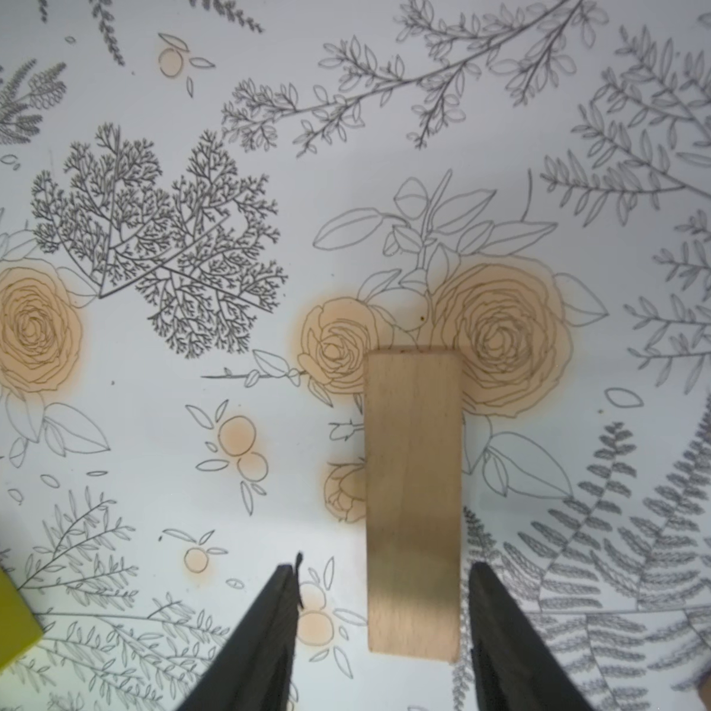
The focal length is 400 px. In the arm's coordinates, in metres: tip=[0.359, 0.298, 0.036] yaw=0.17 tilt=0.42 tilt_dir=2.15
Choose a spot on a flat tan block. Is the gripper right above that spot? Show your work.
Flat tan block: at (412, 493)
Going straight down, the gripper lands at: (386, 560)
Error right in the image ≈ 0.006 m
Error up in the image ≈ 0.018 m
Image right, in the arm's axes = (cos(yaw), sin(yaw)) = (cos(0.17), sin(0.17)) = (0.986, 0.169)
Image up, in the arm's axes = (-sin(yaw), cos(yaw)) = (-0.169, 0.986)
Move = error right × image right + error up × image up = 0.006 × (0.986, 0.169) + 0.018 × (-0.169, 0.986) = (0.003, 0.019) m
Goal = tip + move = (0.359, 0.298) + (0.003, 0.019) = (0.362, 0.317) m
Distance to move = √(0.003² + 0.019²) = 0.019 m
Lined up (within 0.02 m)? 0.019 < 0.02, so yes
